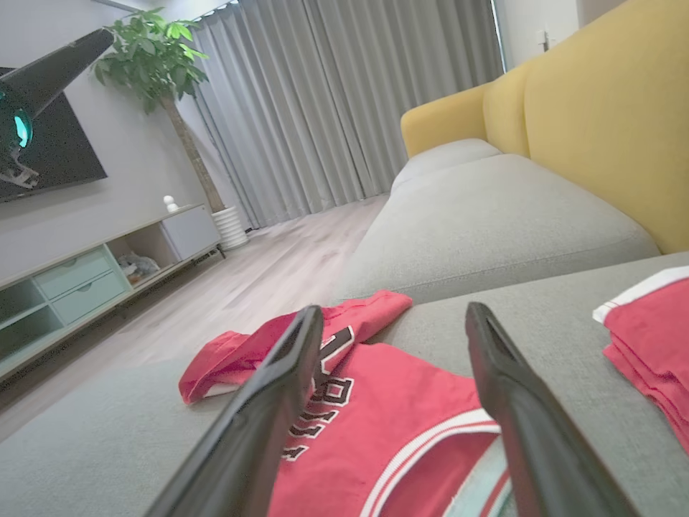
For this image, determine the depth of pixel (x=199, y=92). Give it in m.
The camera is 3.823 m from pixel (x=199, y=92).
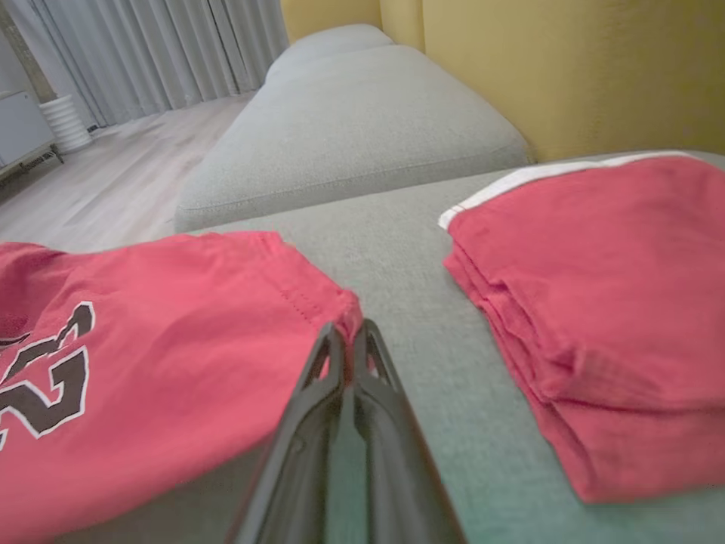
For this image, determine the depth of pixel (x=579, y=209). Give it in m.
The camera is 0.206 m from pixel (x=579, y=209).
